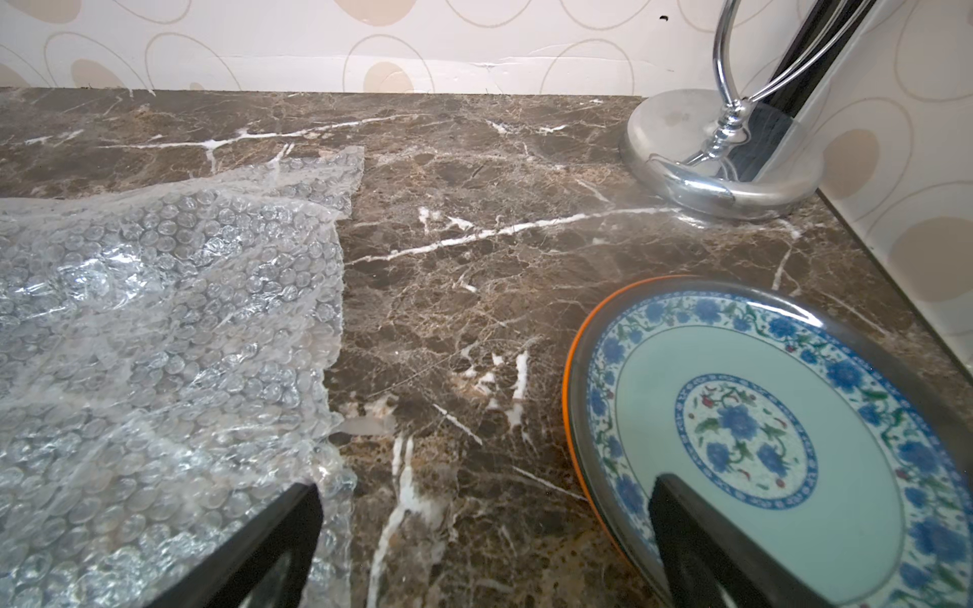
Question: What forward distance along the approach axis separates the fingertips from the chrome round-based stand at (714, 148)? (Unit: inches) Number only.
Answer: 8.6

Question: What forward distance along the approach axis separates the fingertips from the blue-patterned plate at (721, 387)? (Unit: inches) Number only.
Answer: 2.5

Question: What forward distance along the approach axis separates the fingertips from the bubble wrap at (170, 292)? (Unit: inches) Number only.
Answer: 5.0

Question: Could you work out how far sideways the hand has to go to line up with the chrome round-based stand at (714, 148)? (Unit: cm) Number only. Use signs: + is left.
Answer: -17.2

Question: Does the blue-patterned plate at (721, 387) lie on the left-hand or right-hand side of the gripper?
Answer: right

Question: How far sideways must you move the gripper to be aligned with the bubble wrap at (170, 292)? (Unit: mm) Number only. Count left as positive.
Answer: 196

